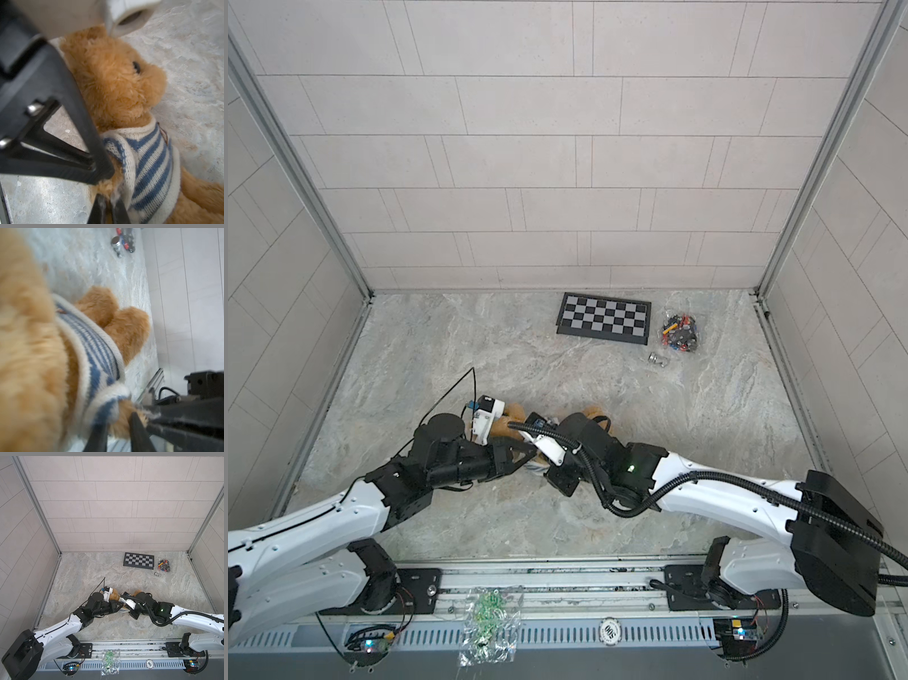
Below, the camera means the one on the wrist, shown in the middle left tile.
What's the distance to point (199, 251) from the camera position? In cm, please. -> Roughly 57.0cm from the viewpoint.
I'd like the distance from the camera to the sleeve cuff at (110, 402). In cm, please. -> Maybe 8.1cm.
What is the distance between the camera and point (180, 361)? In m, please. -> Roughly 0.667m from the viewpoint.
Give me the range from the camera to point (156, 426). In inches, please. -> It's roughly 3.6in from the lens.
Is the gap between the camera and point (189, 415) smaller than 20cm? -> yes
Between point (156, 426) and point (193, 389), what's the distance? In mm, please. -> About 84mm.
